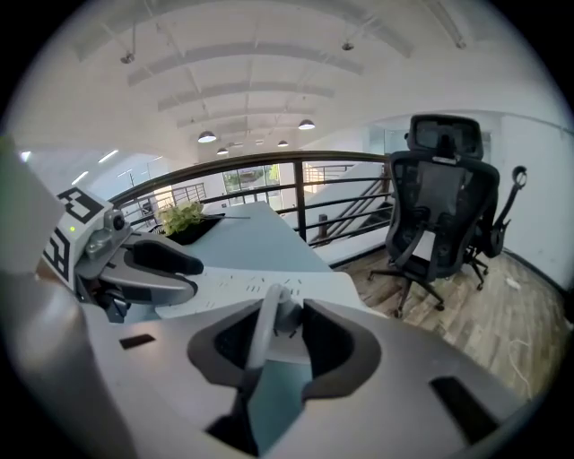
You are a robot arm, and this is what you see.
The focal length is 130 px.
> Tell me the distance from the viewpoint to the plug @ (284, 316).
Looks like 0.09 meters.
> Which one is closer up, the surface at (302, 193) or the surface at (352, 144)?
The surface at (302, 193), I think.
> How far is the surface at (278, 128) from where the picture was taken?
Its depth is about 4.87 meters.
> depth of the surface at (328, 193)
Roughly 2.57 meters from the viewpoint.
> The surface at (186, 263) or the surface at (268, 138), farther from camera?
The surface at (268, 138).
